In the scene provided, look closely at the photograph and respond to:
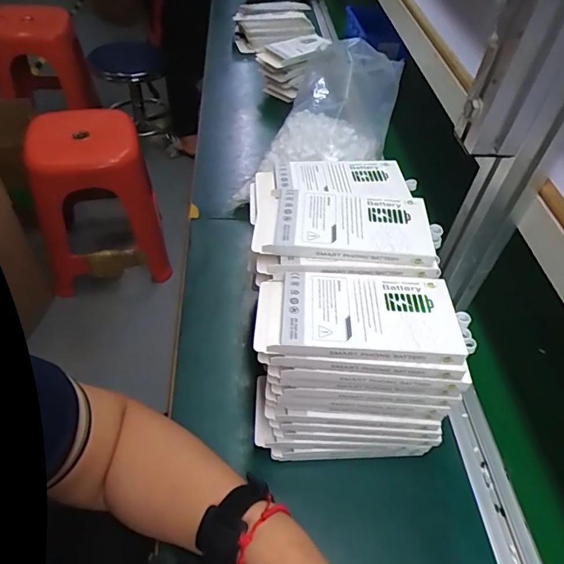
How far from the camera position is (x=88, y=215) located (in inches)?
63.00

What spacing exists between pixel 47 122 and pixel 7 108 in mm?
317

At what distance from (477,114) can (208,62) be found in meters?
0.72

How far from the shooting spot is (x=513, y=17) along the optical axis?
0.30m

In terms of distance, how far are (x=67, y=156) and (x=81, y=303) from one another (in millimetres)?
493

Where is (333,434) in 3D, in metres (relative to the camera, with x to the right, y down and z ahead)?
(0.046, 0.138, 0.398)

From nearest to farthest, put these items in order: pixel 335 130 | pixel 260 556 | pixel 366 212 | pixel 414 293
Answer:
1. pixel 260 556
2. pixel 414 293
3. pixel 366 212
4. pixel 335 130

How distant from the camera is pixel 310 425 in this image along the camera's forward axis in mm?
389

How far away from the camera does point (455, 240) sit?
45.3cm

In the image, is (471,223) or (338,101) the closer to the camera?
(471,223)

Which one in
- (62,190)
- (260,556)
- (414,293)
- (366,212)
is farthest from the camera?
(62,190)

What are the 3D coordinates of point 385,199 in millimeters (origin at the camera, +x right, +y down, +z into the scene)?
(95, -76, 404)

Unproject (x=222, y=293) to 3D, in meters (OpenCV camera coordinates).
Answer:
(-0.075, 0.015, 0.556)

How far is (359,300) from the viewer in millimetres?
345

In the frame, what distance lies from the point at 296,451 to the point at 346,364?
14.0cm

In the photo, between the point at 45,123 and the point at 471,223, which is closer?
the point at 471,223

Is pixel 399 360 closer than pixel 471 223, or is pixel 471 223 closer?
pixel 399 360

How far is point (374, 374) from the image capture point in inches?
12.86

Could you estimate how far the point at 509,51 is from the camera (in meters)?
0.30

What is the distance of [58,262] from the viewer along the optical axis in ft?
4.16

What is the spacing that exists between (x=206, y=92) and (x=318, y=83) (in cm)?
30.0

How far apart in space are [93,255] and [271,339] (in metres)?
1.13

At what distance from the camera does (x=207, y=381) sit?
485 mm
